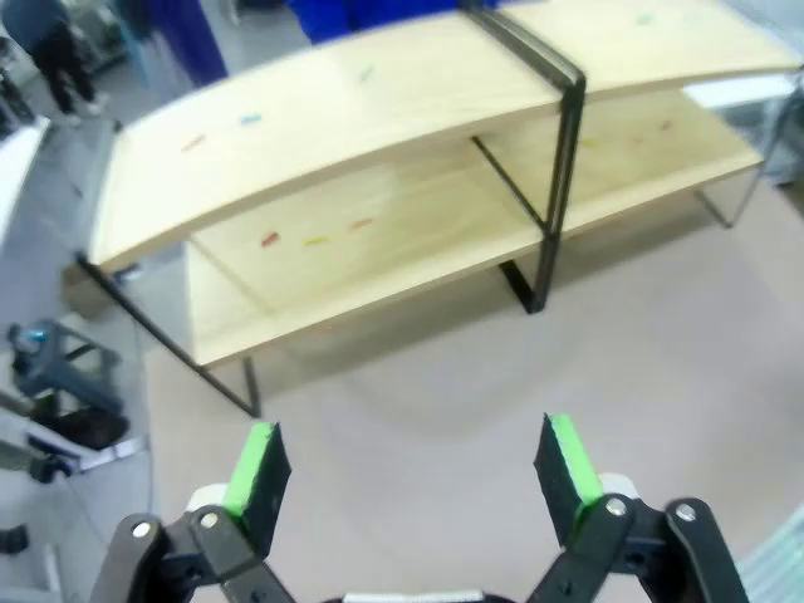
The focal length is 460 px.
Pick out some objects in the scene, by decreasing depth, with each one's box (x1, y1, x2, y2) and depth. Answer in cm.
- blue cloth: [147, 0, 229, 87], 188.6 cm
- cardboard box: [62, 264, 114, 320], 165.3 cm

